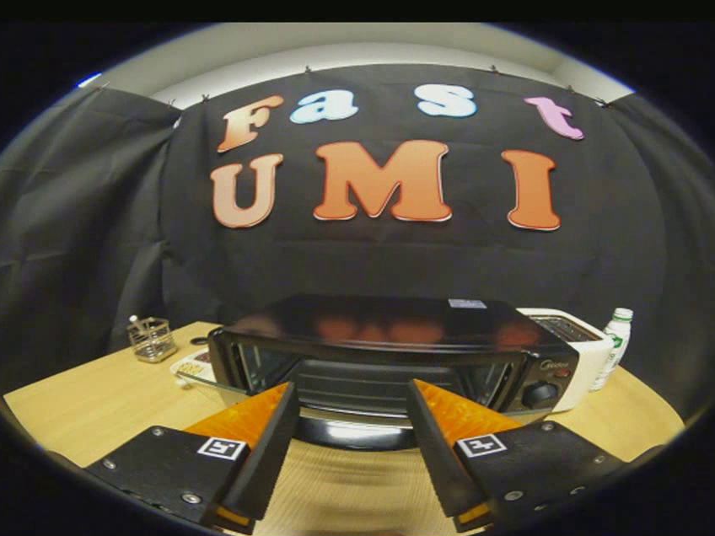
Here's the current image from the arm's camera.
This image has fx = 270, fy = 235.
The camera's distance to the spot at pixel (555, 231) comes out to 60 cm.
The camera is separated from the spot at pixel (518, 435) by 7 cm.
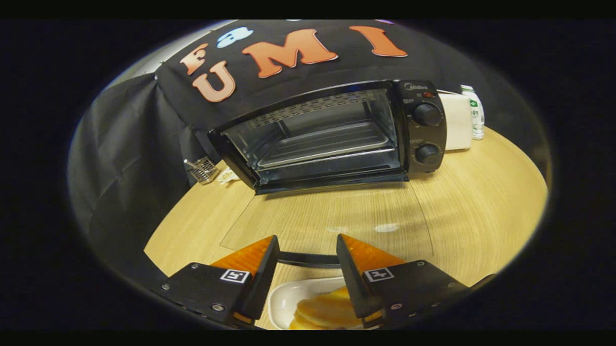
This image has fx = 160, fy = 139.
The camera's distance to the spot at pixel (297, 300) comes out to 13 cm.
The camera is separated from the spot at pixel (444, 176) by 21 cm.
